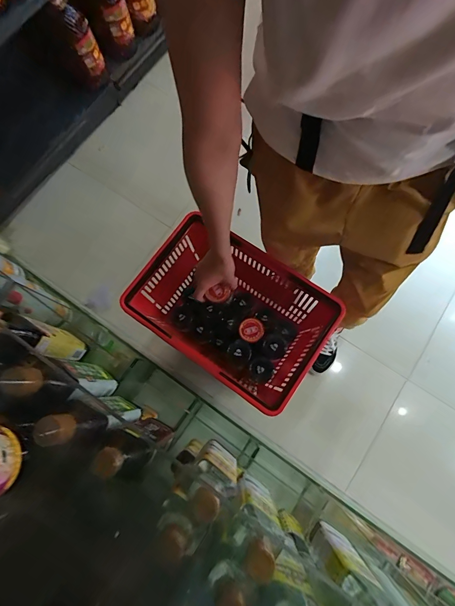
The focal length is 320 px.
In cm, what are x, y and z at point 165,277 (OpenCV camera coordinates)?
(-17.5, -7.4, 91.6)

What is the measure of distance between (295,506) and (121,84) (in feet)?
6.831

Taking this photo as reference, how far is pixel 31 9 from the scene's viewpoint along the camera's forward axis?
119.9 cm

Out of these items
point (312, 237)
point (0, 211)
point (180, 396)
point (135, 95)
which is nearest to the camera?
point (312, 237)

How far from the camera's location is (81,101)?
1549 millimetres

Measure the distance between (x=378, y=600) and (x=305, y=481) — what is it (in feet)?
2.465

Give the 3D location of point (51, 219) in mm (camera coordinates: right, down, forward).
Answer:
(-948, -452, 1740)

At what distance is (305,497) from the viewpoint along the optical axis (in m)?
1.052

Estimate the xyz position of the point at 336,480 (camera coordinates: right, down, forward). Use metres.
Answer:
(0.424, 0.692, 1.259)

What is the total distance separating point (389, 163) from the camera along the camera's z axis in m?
0.468

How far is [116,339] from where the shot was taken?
109.9 centimetres

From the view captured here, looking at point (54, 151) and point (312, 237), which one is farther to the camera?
point (54, 151)

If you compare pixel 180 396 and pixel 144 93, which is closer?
pixel 180 396

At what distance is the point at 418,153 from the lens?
45.6 cm

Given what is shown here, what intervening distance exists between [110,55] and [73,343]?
163.4 centimetres

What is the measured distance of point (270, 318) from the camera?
94.6cm

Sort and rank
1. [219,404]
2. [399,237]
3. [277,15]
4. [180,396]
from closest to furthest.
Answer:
[277,15] < [399,237] < [180,396] < [219,404]

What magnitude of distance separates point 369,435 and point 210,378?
68.9cm

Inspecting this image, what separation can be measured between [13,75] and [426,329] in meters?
1.986

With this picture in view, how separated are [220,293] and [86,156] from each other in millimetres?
1484

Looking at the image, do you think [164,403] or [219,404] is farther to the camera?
[219,404]

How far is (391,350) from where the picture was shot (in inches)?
57.64

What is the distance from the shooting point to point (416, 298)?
1495mm
